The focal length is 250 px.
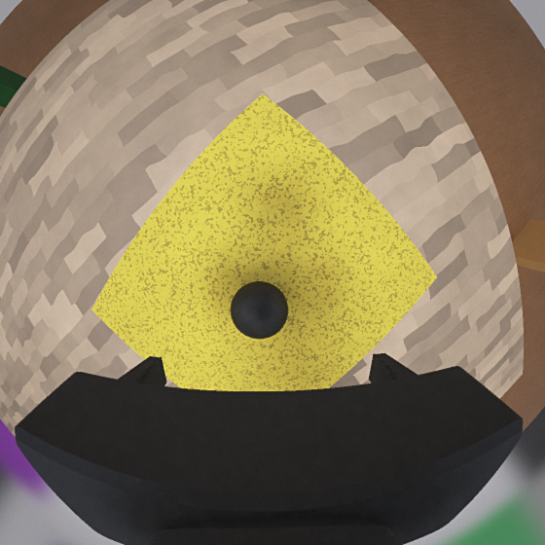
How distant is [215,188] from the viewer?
241mm

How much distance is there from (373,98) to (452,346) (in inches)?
14.16

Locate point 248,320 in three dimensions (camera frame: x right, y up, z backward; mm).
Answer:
(-21, -42, -212)

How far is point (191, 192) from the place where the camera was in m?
0.241

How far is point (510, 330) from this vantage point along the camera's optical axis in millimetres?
299

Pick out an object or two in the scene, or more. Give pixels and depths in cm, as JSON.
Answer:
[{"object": "ball", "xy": [259, 309], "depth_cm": 21.1}]

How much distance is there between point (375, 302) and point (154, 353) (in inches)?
11.00

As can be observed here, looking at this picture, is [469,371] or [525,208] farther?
[525,208]

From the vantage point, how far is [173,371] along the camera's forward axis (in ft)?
0.930

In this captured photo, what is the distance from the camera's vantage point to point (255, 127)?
0.228 meters

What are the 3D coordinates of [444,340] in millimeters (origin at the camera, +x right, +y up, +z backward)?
(250, -99, -291)

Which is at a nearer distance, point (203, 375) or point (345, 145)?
point (345, 145)

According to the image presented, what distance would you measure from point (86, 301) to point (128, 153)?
197mm

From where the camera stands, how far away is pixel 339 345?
282 mm

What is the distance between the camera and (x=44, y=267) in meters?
0.250

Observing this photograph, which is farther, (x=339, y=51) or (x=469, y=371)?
(x=469, y=371)

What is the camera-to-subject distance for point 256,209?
9.72 inches

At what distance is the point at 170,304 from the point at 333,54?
359 millimetres
